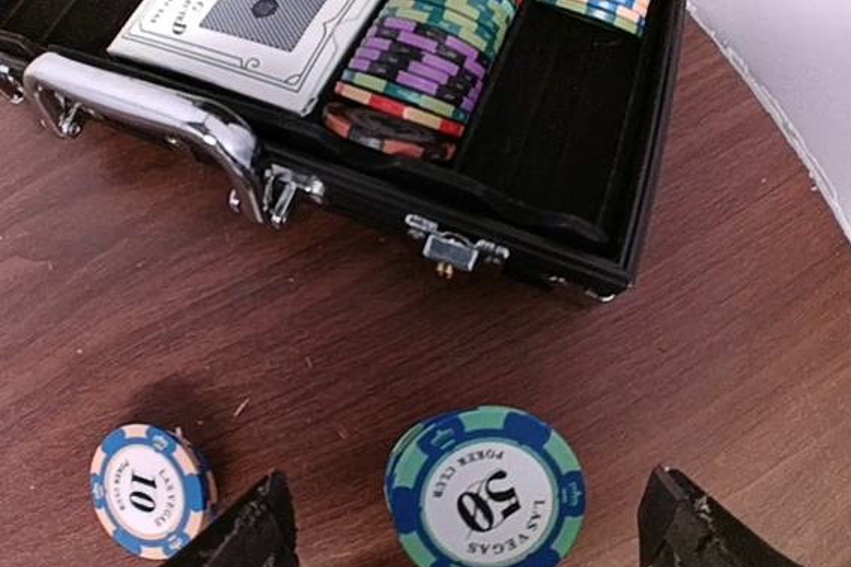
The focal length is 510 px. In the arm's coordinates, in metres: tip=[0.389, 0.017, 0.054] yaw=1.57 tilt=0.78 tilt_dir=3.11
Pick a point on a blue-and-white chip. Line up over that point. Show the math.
Blue-and-white chip: at (148, 480)
Going straight down, the gripper lands at: (472, 505)
Error right in the picture ≈ -0.090 m
Error up in the picture ≈ -0.005 m (measured in the arm's xy plane; from this camera angle, the point appears above the landing spot)
Picture right, in the arm's axes = (cos(yaw), sin(yaw)) = (cos(1.57), sin(1.57)) = (0.001, 1.000)
Picture up, in the arm's axes = (-sin(yaw), cos(yaw)) = (-1.000, 0.001)
Move = error right × picture right + error up × picture up = -0.090 × (0.001, 1.000) + (-0.005) × (-1.000, 0.001) = (0.005, -0.090) m
Target = tip + move = (0.389, 0.017) + (0.005, -0.090) = (0.394, -0.073) m
Distance to move = √(0.005² + (-0.090)²) = 0.090 m
Lined up before the move (within 0.02 m)? 0.090 ≥ 0.02, so no
